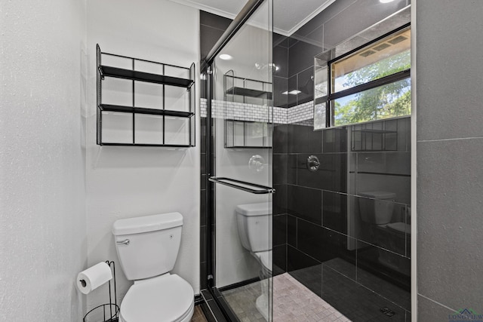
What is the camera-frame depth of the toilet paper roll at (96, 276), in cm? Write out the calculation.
Edges: (77, 288), (110, 268)
Actual span across the view ~ 20.8 cm
Apparent span = sqrt((110 - 77)**2 + (288 - 268)**2) = 39 px
Focal length ~ 230 px
Depth = focal length * actual span / apparent span = 230 * 20.8 / 39 = 122.7 cm
